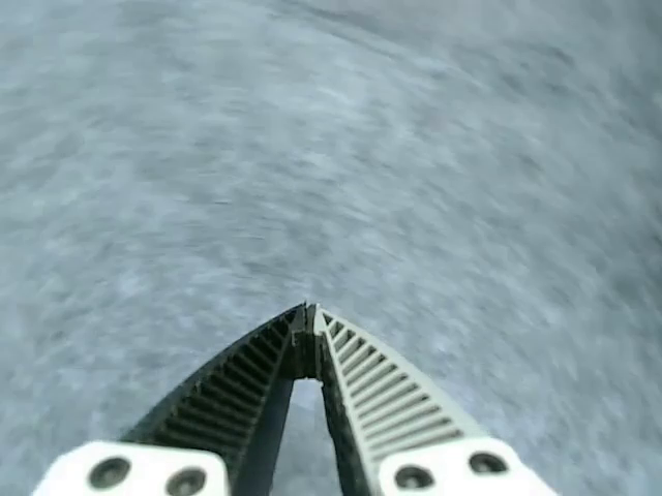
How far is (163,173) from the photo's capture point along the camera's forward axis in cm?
16.4

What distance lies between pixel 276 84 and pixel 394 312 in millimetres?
89

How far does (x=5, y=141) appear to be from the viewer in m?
0.175

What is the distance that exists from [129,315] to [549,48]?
16.6 cm

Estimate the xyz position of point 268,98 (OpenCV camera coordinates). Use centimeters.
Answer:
(-2.2, -5.2, 16.4)

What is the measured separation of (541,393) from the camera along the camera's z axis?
0.138 m

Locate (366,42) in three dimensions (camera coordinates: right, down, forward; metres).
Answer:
(0.012, -0.071, 0.164)

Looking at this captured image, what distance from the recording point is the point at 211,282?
15.5cm

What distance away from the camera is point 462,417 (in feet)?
0.280

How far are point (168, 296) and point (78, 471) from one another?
0.292 feet

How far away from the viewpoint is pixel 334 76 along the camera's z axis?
0.163 meters

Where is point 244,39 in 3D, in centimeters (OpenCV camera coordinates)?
(-3.1, -7.5, 17.0)

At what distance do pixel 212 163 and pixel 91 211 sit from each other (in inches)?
1.82

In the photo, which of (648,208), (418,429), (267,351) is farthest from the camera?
(648,208)

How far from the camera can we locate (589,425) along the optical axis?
0.135 metres

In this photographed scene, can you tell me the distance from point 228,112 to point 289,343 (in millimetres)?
92

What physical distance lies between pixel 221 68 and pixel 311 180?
5.4cm

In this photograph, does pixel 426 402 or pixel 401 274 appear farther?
pixel 401 274

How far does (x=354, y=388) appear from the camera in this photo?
0.094 m

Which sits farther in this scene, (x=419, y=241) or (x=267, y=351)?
(x=419, y=241)

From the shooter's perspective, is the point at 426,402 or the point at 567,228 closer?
the point at 426,402

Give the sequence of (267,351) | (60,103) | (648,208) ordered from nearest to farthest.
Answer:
(267,351) < (648,208) < (60,103)

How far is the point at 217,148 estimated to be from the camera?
0.163 metres
